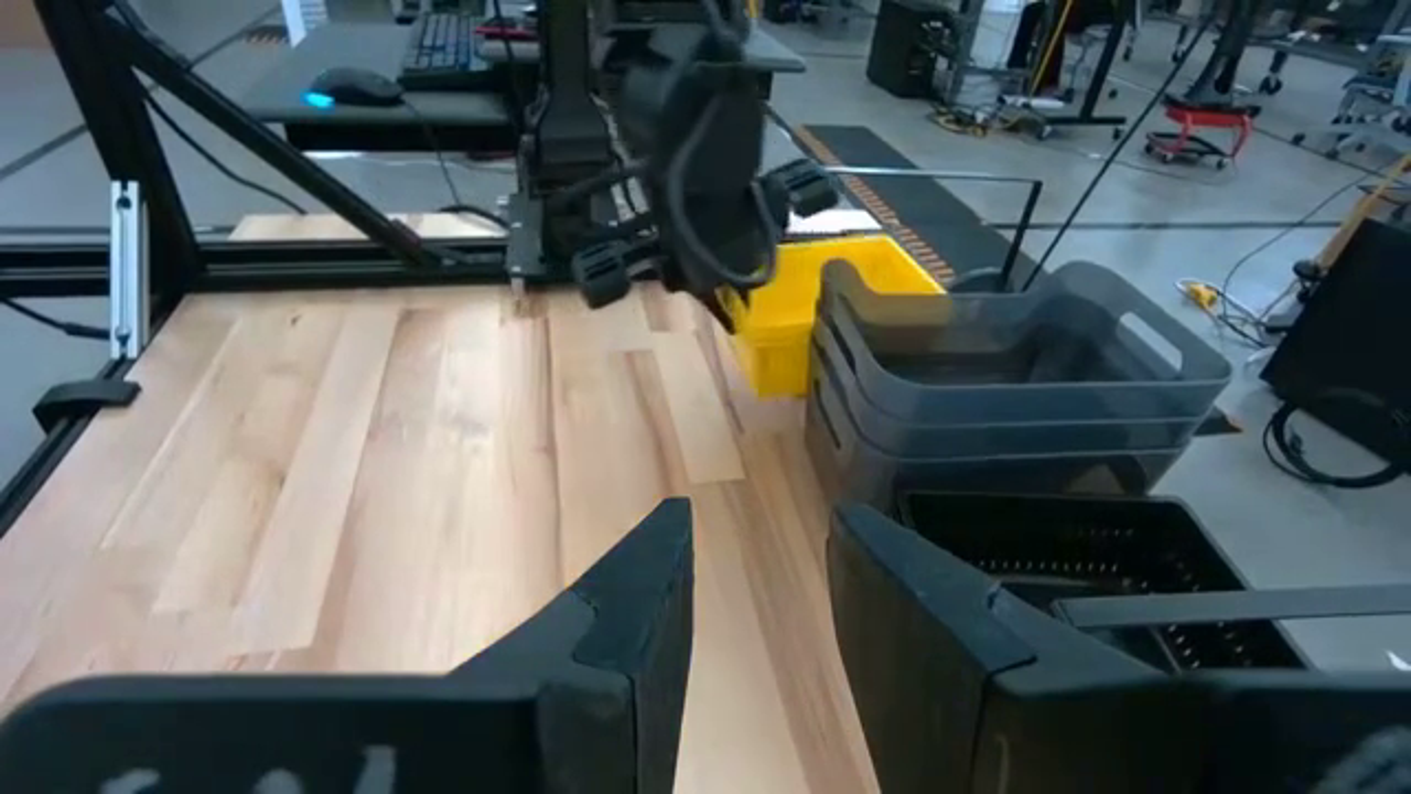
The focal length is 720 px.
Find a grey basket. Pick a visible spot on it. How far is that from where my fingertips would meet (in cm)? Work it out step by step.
Where the fingertips would meet: pixel (771, 524), depth: about 10.9 cm
Grey basket: pixel (1070, 351), depth: about 48.2 cm
Ahead = object depth - fingertip depth = 48.2 - 10.9 = 37.3 cm
Right of the fingertips: about 23.9 cm
Down from the fingertips: about -5.3 cm
Straight-line distance = sqrt(ahead^2 + right^2 + down^2) = sqrt(37.3^2 + 23.9^2 + (-5.3)^2) = 44.6 cm
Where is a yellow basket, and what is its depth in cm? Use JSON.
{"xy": [772, 320], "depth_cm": 51.3}
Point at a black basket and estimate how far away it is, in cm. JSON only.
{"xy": [1065, 548], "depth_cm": 38.8}
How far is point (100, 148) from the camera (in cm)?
58.2
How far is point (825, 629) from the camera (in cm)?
42.7
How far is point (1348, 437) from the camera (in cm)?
199.6
